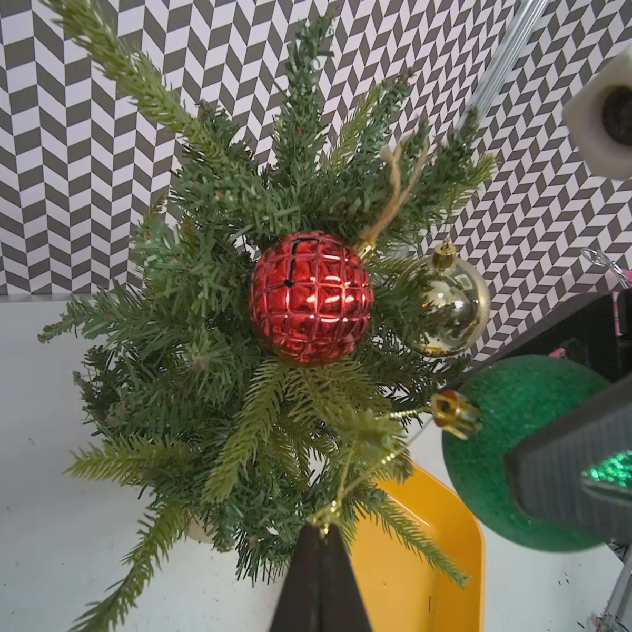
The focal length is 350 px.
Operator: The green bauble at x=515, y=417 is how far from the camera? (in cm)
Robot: ~9.9 cm
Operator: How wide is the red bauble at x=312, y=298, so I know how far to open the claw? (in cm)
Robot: ~5.2 cm
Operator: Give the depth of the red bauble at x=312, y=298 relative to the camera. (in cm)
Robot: ~14.5 cm
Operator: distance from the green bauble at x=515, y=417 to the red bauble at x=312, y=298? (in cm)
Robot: ~7.8 cm
